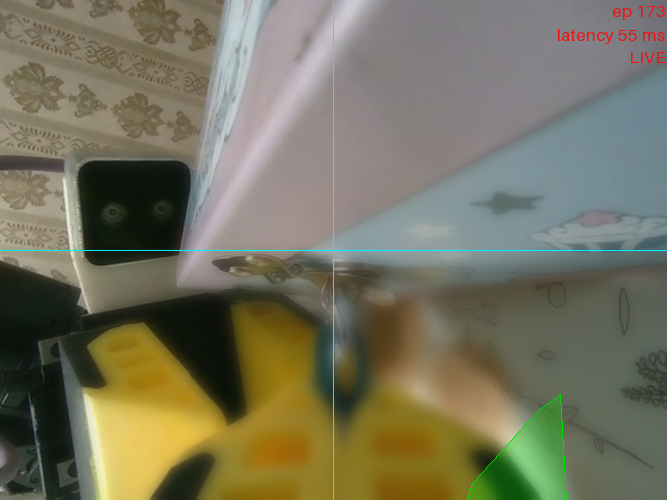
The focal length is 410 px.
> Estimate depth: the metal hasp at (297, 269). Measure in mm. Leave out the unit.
79
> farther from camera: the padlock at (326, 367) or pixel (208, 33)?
pixel (208, 33)
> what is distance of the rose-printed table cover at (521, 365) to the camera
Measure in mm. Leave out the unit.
94
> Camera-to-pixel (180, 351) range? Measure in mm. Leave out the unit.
168
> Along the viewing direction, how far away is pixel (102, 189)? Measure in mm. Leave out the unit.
149
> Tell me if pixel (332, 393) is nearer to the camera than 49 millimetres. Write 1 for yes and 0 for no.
0
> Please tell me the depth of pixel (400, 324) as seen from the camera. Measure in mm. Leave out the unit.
144
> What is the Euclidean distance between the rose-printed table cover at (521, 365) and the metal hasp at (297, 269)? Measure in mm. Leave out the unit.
58
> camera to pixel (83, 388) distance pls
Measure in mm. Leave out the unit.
105
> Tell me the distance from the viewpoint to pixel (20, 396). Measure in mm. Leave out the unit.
211
